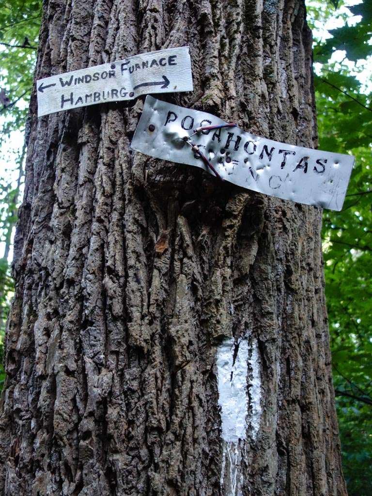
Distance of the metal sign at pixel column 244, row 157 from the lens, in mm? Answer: 979mm
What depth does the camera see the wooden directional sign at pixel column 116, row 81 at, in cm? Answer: 102.2cm
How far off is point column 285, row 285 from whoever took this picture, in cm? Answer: 99.9cm
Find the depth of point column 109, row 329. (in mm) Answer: 909mm
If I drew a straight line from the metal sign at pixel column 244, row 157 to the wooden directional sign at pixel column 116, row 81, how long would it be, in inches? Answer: 9.0in
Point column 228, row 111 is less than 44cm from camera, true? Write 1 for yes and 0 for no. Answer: 0
